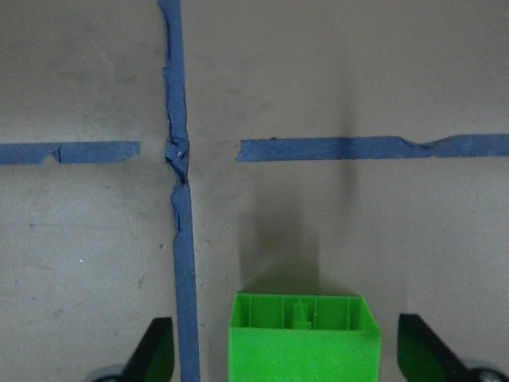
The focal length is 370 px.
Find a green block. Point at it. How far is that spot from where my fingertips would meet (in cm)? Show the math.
Where the fingertips would meet: pixel (283, 324), depth ≈ 16.0 cm
Green block: pixel (287, 338), depth ≈ 15.1 cm
Ahead = object depth - fingertip depth = 15.1 - 16.0 = -0.9 cm
Right of the fingertips ≈ 0.1 cm
Down from the fingertips ≈ 0.2 cm
Total distance = sqrt(ahead^2 + right^2 + down^2) = sqrt((-0.9)^2 + 0.1^2 + 0.2^2) = 0.9 cm
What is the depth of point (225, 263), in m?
0.18
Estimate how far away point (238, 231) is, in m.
0.18
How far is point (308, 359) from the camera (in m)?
0.15
